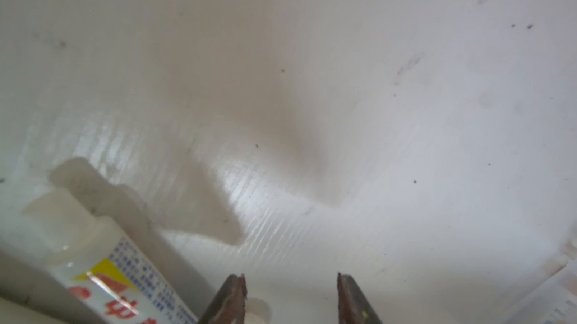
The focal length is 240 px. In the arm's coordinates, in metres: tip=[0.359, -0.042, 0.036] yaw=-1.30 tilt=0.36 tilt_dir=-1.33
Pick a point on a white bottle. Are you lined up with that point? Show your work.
White bottle: at (96, 262)
Going straight down, the gripper lands at: (273, 242)
Gap right in the image ≈ -0.056 m
Gap up in the image ≈ 0.030 m (measured in the arm's xy plane; from this camera angle, the point appears below the landing spot)
Image right, in the arm's axes = (cos(yaw), sin(yaw)) = (cos(-1.30), sin(-1.30)) = (0.267, -0.964)
Image up, in the arm's axes = (-sin(yaw), cos(yaw)) = (0.964, 0.267)
Move = gap right · image right + gap up · image up = -0.056 · (0.267, -0.964) + 0.030 · (0.964, 0.267) = (0.014, 0.062) m
Goal = tip + move = (0.359, -0.042) + (0.014, 0.062) = (0.373, 0.020) m
Length of the move = √(0.014² + 0.062²) = 0.064 m
Lined up (within 0.02 m)? 0.064 ≥ 0.02, so no
